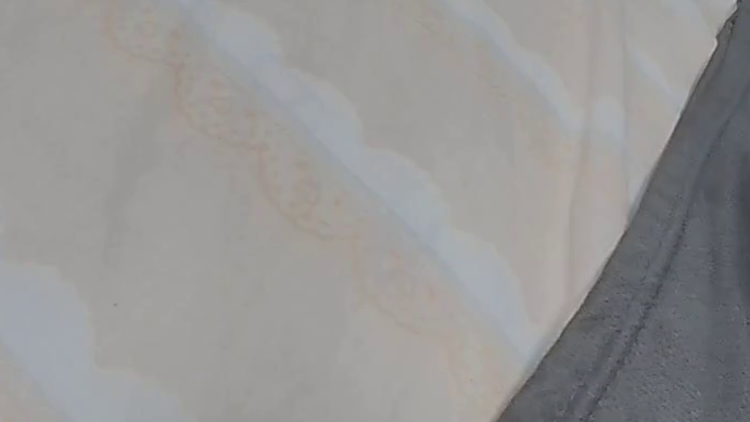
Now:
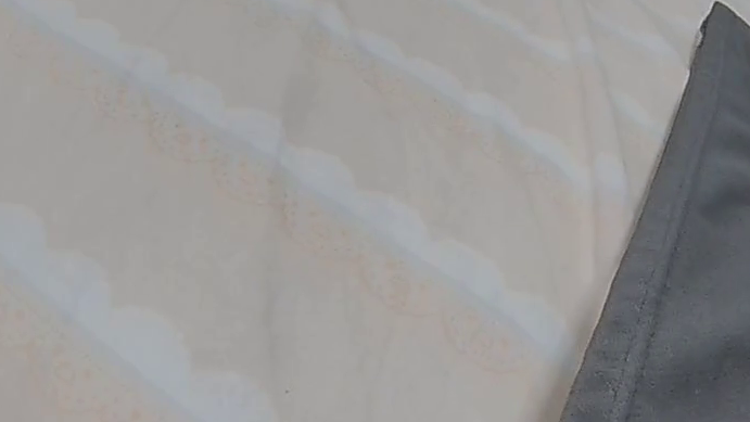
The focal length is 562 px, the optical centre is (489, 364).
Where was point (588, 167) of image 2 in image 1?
[583, 107]
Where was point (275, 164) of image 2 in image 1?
[188, 18]
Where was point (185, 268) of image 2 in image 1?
[31, 123]
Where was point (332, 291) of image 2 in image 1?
[214, 182]
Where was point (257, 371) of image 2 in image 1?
[85, 271]
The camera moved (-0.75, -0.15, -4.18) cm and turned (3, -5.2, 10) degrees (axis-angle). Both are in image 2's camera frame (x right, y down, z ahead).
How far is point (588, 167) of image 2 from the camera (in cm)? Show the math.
Match in image 1: (583, 107)
Lens distortion: too large to triangulate
Estimated depth ≈ 21.5 cm
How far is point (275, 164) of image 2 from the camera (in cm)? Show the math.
Match in image 1: (188, 18)
Lens distortion: too large to triangulate
Estimated depth ≈ 16.5 cm
